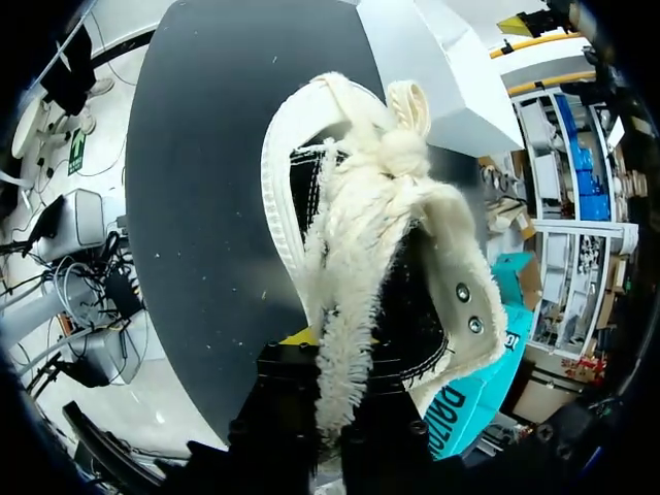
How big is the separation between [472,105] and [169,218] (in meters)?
0.39

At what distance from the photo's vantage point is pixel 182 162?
0.19 meters

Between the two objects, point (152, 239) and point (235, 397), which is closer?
point (152, 239)

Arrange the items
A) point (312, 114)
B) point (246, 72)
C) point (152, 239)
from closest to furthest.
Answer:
point (312, 114)
point (152, 239)
point (246, 72)

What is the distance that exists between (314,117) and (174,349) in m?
0.29

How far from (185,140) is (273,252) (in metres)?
0.18

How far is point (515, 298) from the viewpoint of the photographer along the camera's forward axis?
1.14 m

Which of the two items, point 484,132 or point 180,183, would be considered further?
point 484,132

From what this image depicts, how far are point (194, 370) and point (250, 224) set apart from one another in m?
0.21

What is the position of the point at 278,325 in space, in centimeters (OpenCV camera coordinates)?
(-6.5, 10.0, 25.2)

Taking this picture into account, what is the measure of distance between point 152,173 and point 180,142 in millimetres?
50

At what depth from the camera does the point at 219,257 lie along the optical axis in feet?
0.72

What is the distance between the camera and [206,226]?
0.21 meters

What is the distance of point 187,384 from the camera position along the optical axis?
0.20m

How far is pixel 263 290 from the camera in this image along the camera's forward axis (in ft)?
0.80

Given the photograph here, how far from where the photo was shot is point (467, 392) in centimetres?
25.5

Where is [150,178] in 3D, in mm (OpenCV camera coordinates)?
(-209, -76, 177)

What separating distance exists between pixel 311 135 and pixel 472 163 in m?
0.49

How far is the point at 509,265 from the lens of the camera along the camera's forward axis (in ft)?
4.04

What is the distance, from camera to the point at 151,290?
0.18 meters

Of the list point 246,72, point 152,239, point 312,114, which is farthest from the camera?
point 246,72

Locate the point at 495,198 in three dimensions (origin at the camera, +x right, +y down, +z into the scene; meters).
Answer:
(1.216, -0.344, 1.259)
